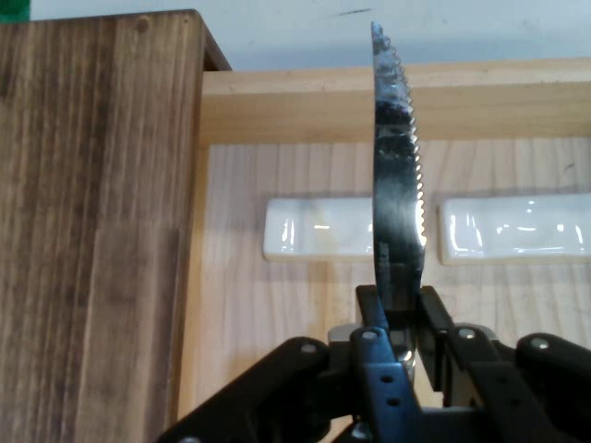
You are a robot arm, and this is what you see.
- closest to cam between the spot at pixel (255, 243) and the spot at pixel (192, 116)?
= spot at pixel (192, 116)
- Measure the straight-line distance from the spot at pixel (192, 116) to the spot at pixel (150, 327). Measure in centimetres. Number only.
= 12.1
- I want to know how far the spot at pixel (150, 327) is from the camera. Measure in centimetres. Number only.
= 29.7
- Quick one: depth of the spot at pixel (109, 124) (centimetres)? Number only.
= 32.7
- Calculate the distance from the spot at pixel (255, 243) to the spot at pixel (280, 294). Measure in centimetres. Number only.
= 4.3
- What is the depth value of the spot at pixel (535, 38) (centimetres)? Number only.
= 42.7
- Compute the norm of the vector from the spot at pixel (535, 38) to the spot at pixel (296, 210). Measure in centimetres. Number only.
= 22.6
